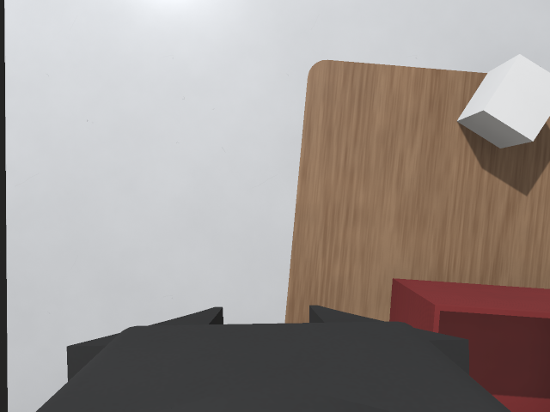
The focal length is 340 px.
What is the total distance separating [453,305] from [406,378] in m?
0.201

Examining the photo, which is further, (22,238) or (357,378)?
(22,238)

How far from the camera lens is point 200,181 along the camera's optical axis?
0.295 meters

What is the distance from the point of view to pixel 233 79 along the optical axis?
0.294 meters

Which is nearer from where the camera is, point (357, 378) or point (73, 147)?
point (357, 378)

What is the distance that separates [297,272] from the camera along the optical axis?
0.298m

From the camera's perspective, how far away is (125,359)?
6.0 centimetres

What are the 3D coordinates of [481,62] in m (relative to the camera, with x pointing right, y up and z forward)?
(0.176, 0.123, 0.299)

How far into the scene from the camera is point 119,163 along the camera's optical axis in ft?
0.959

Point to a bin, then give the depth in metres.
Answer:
(527, 346), 0.301 metres

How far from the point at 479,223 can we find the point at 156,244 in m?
0.281

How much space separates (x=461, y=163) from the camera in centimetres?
29.9

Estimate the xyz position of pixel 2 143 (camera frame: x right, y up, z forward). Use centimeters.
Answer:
(-33.5, 7.6, 40.2)

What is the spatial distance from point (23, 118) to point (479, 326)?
1.430ft

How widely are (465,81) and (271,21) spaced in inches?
6.85

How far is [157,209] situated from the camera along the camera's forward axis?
0.294 metres

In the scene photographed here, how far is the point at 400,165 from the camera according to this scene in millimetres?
298

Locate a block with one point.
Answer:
(513, 102)
